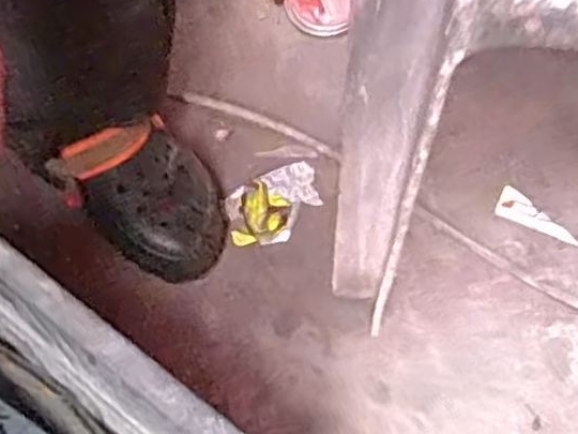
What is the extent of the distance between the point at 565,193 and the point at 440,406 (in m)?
0.29

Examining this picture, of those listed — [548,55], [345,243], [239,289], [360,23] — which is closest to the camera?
[360,23]

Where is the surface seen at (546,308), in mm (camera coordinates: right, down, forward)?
(263, 92, 719)

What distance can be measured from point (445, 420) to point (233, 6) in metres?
0.56

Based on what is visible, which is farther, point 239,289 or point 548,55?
point 548,55

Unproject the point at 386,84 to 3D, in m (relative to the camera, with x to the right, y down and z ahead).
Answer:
(0.067, -0.090, 0.488)

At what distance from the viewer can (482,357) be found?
69.8 centimetres

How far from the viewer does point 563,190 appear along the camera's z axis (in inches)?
31.20

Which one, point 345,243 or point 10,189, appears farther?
point 10,189

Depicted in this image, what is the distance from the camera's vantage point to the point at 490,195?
78.7 centimetres

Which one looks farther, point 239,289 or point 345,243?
point 239,289

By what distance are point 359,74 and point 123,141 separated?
278 mm

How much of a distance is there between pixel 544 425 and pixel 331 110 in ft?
1.34

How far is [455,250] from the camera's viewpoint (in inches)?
29.50

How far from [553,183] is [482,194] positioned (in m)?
0.09

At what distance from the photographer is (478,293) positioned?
28.71 inches

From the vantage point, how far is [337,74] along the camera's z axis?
85.9cm

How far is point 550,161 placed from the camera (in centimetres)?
81.6

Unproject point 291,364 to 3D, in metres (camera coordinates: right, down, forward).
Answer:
(0.004, 0.138, 0.676)

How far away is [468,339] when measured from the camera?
2.318ft

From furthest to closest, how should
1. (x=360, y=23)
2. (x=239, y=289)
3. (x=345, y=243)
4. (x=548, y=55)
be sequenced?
(x=548, y=55)
(x=239, y=289)
(x=345, y=243)
(x=360, y=23)

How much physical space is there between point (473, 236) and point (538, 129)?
17.6 cm

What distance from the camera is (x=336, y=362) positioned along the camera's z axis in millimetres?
683
